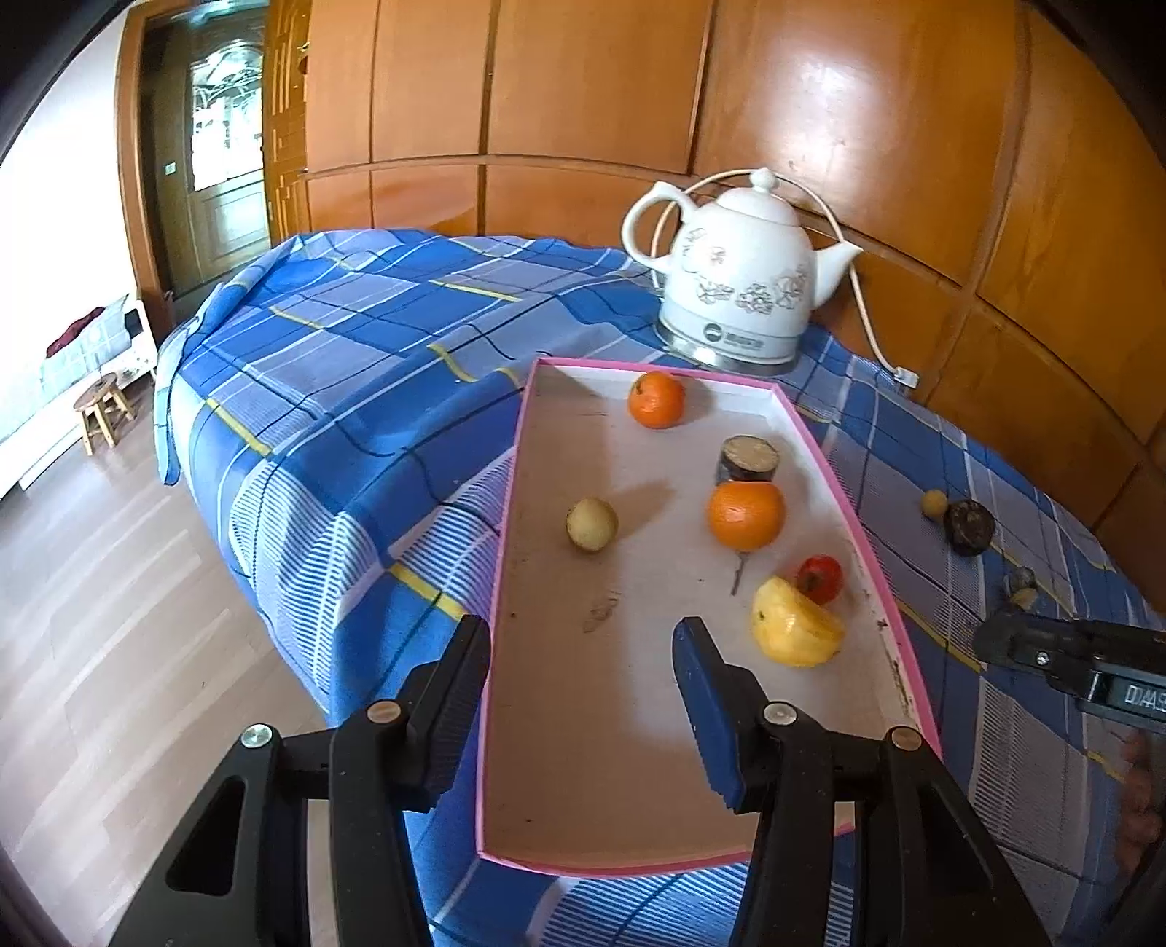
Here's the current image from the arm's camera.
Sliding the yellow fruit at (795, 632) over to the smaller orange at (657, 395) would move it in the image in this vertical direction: up.
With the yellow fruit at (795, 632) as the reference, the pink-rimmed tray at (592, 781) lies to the left in the picture.
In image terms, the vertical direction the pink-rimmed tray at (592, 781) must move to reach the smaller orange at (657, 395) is up.
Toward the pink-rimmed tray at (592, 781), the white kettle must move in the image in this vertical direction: down.
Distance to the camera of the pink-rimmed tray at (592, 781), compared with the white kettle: closer.
